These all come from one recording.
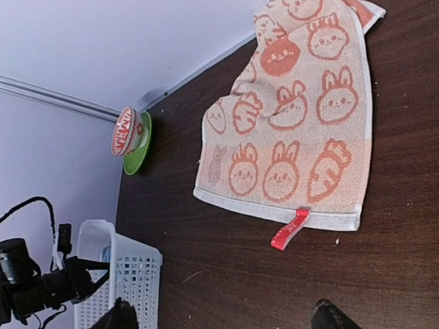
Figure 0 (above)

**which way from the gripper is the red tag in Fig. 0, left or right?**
right

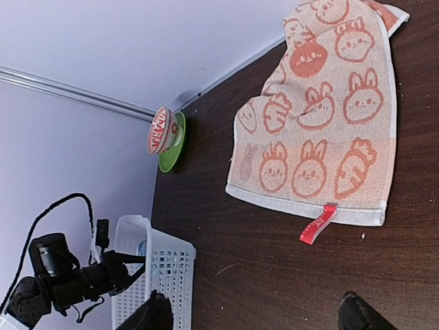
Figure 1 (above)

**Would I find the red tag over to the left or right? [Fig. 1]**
right

